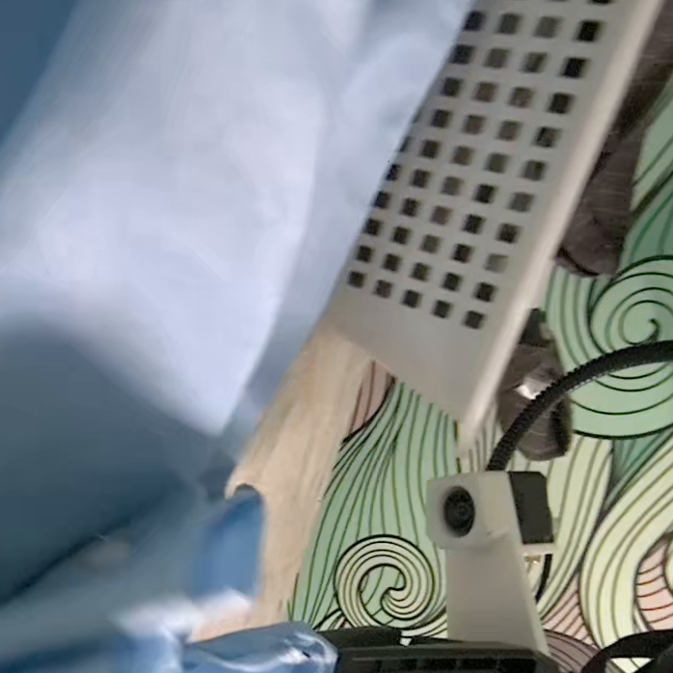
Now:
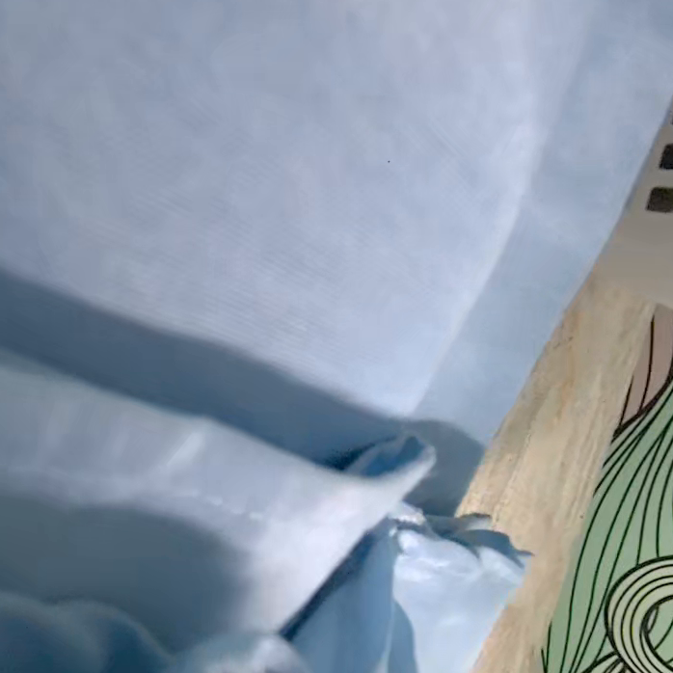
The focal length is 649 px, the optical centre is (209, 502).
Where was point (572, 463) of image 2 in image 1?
[311, 458]
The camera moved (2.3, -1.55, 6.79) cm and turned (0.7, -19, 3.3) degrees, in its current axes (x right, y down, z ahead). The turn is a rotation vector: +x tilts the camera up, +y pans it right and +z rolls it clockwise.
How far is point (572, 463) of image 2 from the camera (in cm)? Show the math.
Same point in image 1: (311, 458)
Lens distortion: small
Without the rotation = (311, 458) rotated by (-0.7, 19, -3.3) degrees = (550, 448)
Parallax in x = 550 - 572 = -22 px
Pixels from centre = 550 - 209 = 341 px
Depth = (focal length * move right - pixels from centre * move ahead) / parallax = (649 * 2.3 - 341 * 6.79) / (-22) = (1492.7 - 2315.39) / (-22) = -822.69 / (-22) = 37.4 cm
